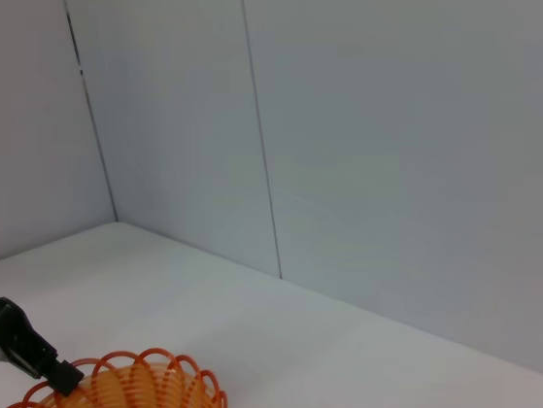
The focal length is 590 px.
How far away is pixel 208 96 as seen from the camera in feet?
2.06

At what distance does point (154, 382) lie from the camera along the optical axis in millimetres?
413

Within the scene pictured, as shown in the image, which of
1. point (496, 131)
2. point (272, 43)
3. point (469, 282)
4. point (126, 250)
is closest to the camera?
point (496, 131)

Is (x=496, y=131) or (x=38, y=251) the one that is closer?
(x=496, y=131)

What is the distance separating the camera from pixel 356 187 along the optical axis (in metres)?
0.51

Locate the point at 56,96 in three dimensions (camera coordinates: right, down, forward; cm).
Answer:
(-29.9, -15.0, 83.2)

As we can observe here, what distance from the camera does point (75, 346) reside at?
57.3 centimetres

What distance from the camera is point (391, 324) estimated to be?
528 millimetres

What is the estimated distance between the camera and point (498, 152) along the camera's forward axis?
0.40m

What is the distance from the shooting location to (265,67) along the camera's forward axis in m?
0.54

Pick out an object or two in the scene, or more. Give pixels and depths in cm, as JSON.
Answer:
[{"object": "grey panelled wall", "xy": [373, 144], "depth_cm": 47.6}, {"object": "basket", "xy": [124, 401], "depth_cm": 41.2}]

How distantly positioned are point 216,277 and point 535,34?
43.3cm

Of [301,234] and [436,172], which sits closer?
[436,172]

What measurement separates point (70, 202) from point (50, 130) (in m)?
0.11

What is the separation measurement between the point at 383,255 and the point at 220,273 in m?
0.24

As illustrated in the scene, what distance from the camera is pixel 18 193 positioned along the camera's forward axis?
0.82 m

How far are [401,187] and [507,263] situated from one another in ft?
0.32

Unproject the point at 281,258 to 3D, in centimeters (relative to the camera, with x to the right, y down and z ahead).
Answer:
(1.0, 5.9, 63.1)
